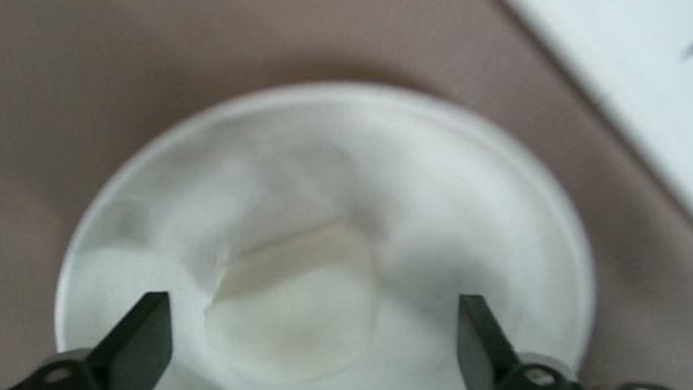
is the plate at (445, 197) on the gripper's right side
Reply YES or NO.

YES.

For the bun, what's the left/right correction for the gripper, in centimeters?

Left: 0.7 centimetres.

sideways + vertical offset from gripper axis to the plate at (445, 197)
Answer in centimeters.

Right: 4.7 centimetres, then up: 3.9 centimetres.

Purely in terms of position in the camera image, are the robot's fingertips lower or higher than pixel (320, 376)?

Higher.

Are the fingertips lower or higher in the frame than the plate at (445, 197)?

Lower.

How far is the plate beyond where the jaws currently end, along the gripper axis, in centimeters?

2.1 centimetres.

